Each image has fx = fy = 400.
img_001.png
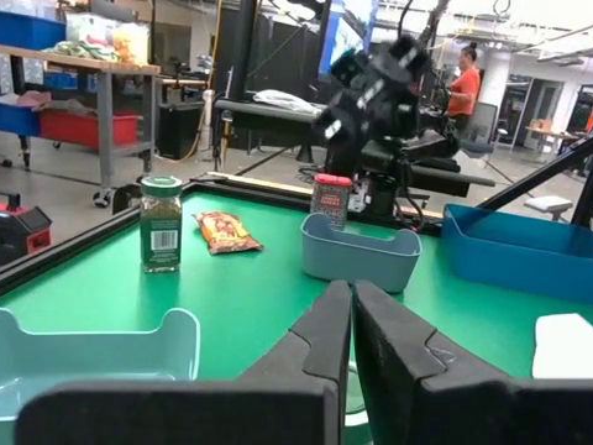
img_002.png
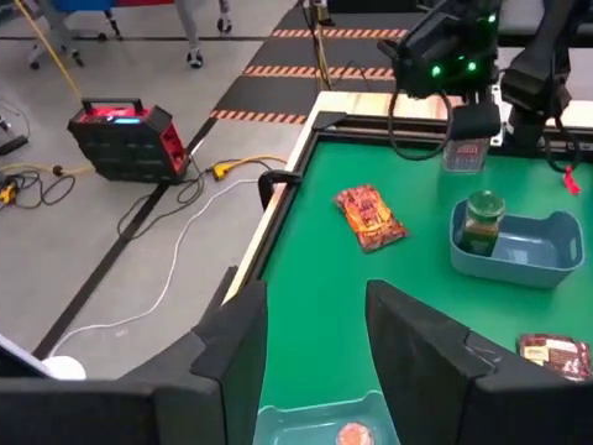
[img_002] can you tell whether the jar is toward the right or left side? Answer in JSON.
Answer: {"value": "right"}
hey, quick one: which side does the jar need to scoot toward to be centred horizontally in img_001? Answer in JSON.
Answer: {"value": "right"}
